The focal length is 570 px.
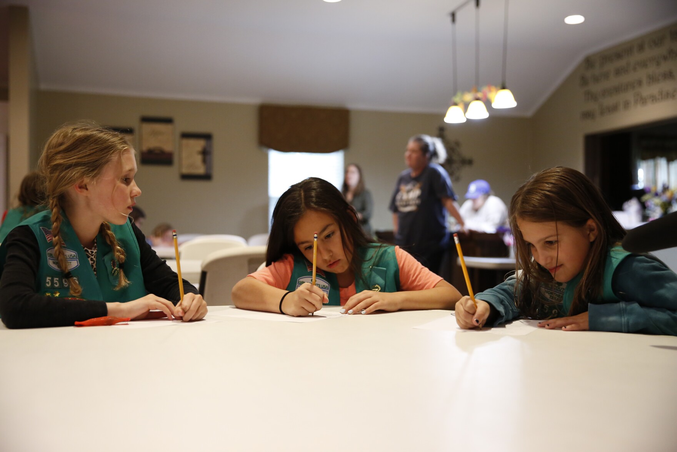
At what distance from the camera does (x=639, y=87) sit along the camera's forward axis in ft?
23.0

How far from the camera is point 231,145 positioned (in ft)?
26.8

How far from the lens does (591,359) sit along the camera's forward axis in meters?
0.88

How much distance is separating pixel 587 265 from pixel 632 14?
640 cm

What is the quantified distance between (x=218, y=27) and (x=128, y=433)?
6856 millimetres

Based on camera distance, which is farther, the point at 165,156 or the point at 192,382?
the point at 165,156

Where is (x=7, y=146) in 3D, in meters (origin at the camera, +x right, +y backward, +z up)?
(-4.27, -7.32, 1.02)

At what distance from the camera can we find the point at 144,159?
788 cm

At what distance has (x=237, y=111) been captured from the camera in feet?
26.9

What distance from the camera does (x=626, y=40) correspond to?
23.7ft

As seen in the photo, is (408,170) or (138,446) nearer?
(138,446)

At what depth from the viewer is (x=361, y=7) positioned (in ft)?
19.9

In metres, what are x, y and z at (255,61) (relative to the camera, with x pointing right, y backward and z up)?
(-1.09, -7.43, 2.15)

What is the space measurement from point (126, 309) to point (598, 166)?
7874mm

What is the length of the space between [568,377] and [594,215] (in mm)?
620

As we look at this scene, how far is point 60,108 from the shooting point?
7570 mm

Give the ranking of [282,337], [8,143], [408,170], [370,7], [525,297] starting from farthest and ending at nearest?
[8,143] > [370,7] > [408,170] > [525,297] > [282,337]

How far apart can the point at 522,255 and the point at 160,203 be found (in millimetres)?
7188

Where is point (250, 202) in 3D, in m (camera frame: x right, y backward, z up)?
(-1.28, -8.26, 0.34)

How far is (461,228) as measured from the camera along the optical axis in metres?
5.32

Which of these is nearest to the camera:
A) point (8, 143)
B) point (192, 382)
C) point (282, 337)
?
point (192, 382)

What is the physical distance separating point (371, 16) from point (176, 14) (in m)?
2.19

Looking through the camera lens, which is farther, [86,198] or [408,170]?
[408,170]
